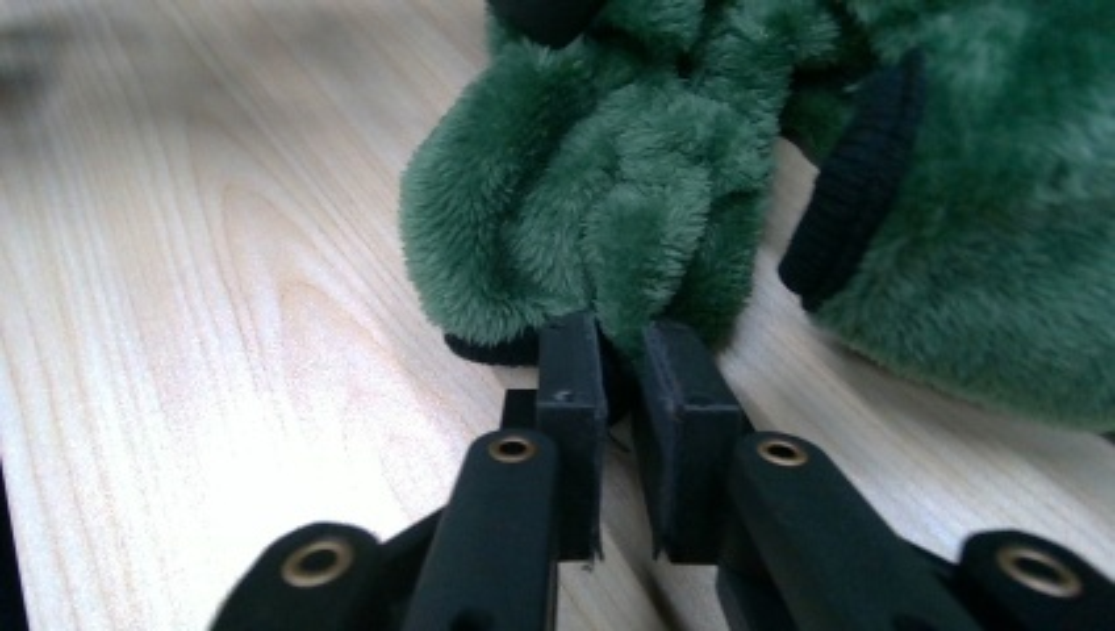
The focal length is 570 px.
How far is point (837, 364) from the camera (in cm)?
11.3
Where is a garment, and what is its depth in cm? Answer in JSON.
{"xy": [590, 209], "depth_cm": 11.5}
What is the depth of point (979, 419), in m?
0.104
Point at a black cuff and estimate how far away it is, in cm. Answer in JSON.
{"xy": [855, 198], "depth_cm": 9.1}
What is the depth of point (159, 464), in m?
0.120
